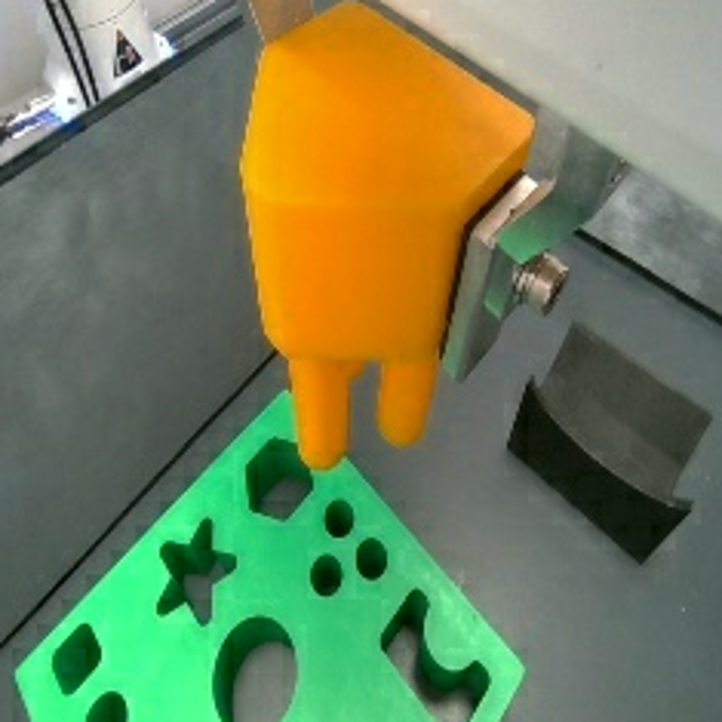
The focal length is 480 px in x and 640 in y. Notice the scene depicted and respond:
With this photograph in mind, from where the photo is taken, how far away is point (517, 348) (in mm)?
472

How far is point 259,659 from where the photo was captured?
34.3cm

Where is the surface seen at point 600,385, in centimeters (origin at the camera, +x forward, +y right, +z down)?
(43.0, 21.2, 1.6)

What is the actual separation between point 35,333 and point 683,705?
507mm

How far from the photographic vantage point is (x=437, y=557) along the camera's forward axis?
37.9 cm

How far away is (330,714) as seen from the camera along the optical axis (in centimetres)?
28.7

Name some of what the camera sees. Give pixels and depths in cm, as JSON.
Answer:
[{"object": "fixture", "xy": [612, 431], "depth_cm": 41.9}, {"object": "board", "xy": [274, 591], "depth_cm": 32.0}]

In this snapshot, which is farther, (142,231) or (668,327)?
(668,327)

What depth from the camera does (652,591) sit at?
14.33 inches

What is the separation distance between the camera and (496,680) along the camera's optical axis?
0.964ft

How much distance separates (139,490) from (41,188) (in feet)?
0.643

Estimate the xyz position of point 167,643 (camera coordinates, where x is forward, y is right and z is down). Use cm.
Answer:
(30.6, -12.5, 13.7)

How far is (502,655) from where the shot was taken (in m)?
0.300

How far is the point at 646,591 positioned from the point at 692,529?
61 millimetres

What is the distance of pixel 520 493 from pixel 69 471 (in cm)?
36.6

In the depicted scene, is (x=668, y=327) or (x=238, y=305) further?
(x=668, y=327)

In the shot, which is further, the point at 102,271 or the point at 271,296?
the point at 102,271

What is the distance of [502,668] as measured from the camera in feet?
0.975
